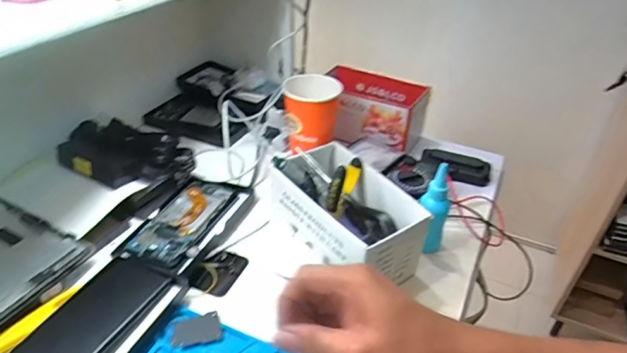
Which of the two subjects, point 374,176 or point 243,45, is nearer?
point 374,176

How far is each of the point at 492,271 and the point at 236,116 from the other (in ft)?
3.680

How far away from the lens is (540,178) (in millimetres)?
1379

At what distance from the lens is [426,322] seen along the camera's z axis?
1.118ft

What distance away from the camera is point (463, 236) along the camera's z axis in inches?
23.09

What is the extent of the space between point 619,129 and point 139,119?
3.734 feet

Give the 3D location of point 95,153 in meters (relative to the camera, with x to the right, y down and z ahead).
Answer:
(-0.300, -0.032, 0.619)

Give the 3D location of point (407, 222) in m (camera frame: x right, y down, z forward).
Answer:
(0.108, 0.052, 0.515)

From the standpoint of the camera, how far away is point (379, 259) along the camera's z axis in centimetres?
45.9

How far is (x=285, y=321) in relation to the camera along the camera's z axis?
35.7cm

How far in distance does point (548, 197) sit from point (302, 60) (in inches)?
39.32

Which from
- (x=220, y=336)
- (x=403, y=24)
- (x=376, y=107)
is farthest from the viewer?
(x=403, y=24)

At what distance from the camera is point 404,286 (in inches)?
20.92

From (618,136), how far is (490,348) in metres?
1.075

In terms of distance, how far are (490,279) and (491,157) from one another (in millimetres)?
904

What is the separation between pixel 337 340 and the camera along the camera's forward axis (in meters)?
0.333

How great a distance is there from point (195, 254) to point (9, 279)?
0.189 m

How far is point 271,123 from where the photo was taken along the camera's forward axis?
0.787 m

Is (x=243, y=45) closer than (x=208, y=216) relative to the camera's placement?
No

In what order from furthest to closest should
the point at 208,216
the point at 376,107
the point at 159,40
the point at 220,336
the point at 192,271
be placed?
the point at 159,40
the point at 376,107
the point at 208,216
the point at 192,271
the point at 220,336

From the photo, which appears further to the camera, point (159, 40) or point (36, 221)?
point (159, 40)

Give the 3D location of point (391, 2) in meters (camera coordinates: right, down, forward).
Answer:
(0.184, -0.409, 1.056)

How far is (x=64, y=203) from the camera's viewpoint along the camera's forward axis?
1.883ft
